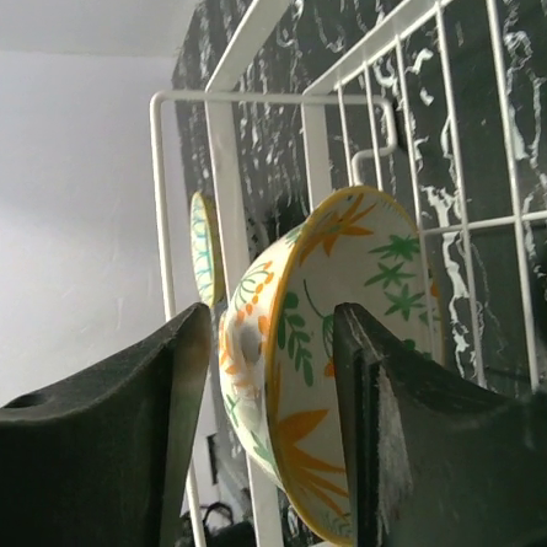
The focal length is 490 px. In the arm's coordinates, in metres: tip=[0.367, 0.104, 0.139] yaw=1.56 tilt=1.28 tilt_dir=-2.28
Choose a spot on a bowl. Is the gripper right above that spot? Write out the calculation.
Bowl: pixel (355, 251)
Where the gripper would land: (272, 310)
Offset right in the picture ~ -0.040 m, after correcting for the viewing angle (in raw pixels, the point is right of the landing spot)
Offset up in the picture ~ 0.007 m
Picture right, in the arm's axes = (cos(yaw), sin(yaw)) = (cos(1.56), sin(1.56)) = (0.011, 1.000)
Picture up, in the arm's axes = (-sin(yaw), cos(yaw)) = (-1.000, 0.011)
Move = offset right * picture right + offset up * picture up = -0.040 * (0.011, 1.000) + 0.007 * (-1.000, 0.011) = (-0.007, -0.040) m
Target = tip + move = (0.367, 0.104) + (-0.007, -0.040) = (0.360, 0.064) m
Length of the move = sqrt((-0.007)**2 + (-0.040)**2) = 0.041 m
Lined up (within 0.02 m)? 0.041 >= 0.02, so no
